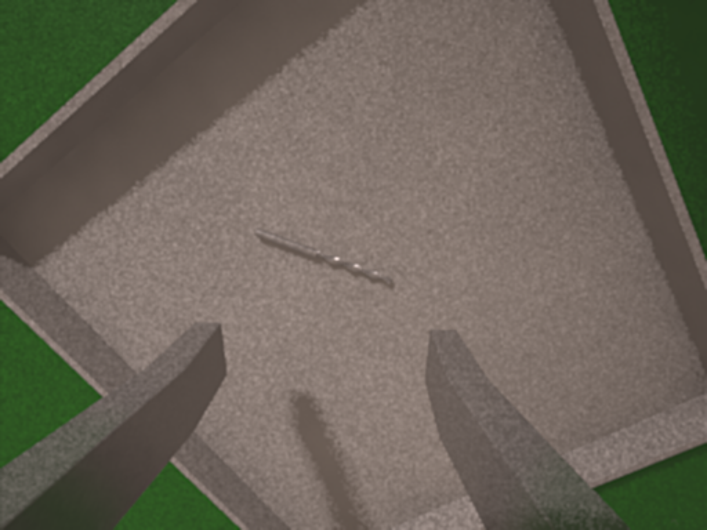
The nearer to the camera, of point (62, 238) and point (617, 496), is point (62, 238).
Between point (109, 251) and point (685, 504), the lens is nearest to point (109, 251).
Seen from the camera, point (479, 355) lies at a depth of 6.0 inches.
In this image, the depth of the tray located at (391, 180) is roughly 5.1 inches.
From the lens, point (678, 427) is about 5.9 inches away.
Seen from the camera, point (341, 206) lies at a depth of 5.3 inches.
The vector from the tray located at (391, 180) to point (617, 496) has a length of 8.0 inches.
